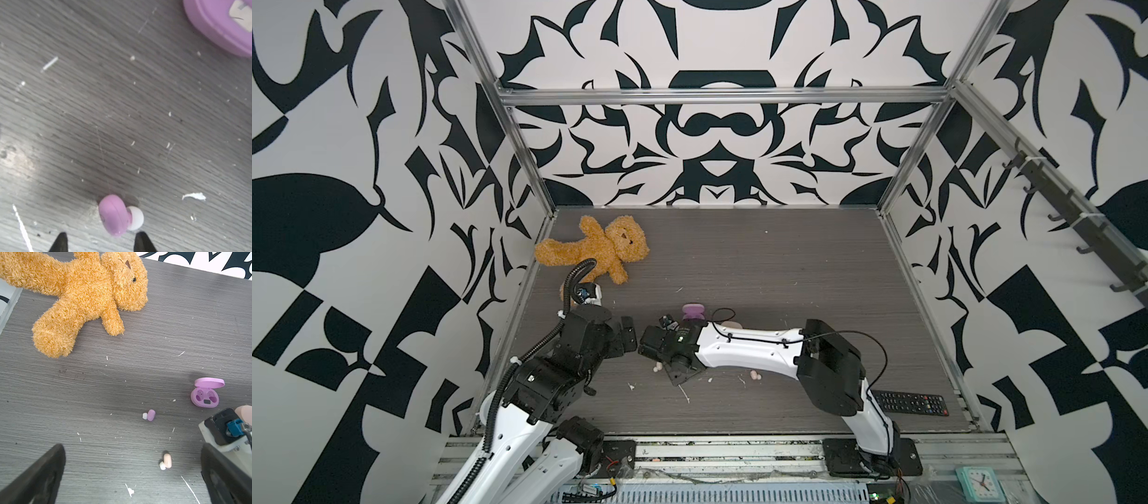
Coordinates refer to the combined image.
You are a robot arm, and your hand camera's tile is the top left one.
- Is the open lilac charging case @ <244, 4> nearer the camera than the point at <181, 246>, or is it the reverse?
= open lilac charging case @ <244, 4>
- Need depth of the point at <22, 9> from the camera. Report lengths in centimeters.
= 9.0
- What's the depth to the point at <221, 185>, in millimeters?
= 134
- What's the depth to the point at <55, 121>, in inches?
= 4.0
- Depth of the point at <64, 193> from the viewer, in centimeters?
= 11.1
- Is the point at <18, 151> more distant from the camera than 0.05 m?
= Yep.
